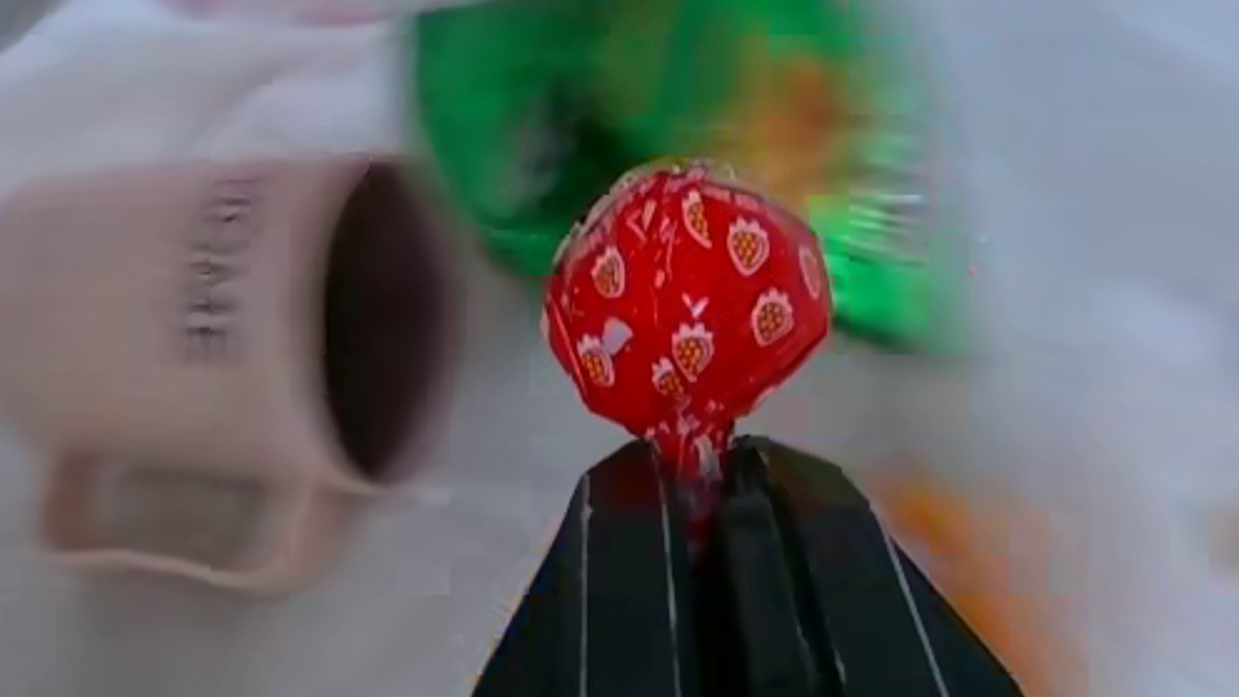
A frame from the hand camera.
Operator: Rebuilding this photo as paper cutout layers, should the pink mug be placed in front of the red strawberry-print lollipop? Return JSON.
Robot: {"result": "no"}
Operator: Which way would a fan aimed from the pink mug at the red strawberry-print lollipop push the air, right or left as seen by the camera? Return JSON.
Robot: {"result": "right"}
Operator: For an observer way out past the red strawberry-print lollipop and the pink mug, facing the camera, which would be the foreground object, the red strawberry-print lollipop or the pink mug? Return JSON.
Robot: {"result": "the pink mug"}
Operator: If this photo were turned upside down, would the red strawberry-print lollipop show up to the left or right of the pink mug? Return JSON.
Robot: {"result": "left"}
